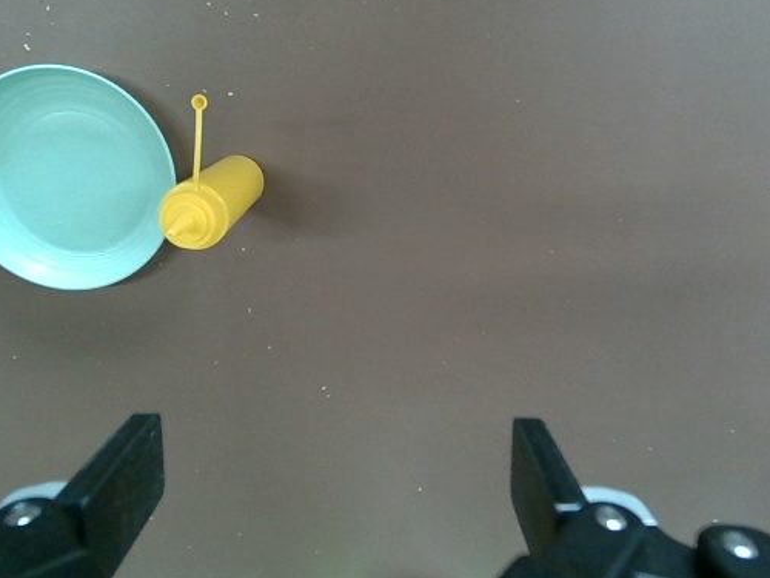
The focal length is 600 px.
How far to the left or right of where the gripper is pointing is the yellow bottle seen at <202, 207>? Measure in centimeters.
10.6 cm left
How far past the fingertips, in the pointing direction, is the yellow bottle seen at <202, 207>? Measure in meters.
0.237 m
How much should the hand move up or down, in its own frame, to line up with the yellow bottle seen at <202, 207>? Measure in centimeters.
3.7 cm up
